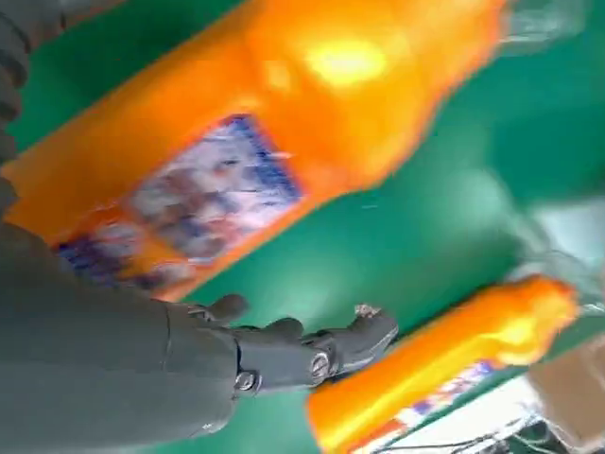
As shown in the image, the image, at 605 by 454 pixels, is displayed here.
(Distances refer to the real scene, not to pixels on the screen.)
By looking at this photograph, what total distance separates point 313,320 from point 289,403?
150 mm

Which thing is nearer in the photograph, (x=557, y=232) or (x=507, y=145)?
(x=507, y=145)

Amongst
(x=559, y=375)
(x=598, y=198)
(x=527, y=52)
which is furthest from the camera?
(x=559, y=375)

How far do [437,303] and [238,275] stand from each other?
0.696 feet

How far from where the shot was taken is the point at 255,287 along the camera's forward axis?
0.908 feet

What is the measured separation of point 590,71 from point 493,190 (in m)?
0.090

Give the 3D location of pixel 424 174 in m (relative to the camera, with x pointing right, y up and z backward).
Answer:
(0.077, 0.033, -0.259)

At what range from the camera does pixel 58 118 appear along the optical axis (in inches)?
6.79

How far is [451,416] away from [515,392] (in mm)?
122

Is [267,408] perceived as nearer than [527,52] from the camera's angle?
No

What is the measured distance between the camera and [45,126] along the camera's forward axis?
0.173 metres

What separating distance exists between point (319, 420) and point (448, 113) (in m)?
0.284

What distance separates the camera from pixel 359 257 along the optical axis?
29.5cm

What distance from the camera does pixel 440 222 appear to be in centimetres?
30.0

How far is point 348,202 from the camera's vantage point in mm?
254

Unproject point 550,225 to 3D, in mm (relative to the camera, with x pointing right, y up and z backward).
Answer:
(217, 1, -360)

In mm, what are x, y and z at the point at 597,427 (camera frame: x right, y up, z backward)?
(433, -294, -601)

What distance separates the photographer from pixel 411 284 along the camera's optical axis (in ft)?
1.133

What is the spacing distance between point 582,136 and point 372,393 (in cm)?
26.3

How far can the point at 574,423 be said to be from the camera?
62.0 centimetres

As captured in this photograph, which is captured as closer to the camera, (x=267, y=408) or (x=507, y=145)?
(x=507, y=145)

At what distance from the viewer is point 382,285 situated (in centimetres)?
33.0

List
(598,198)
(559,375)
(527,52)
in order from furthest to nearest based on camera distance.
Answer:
(559,375), (598,198), (527,52)
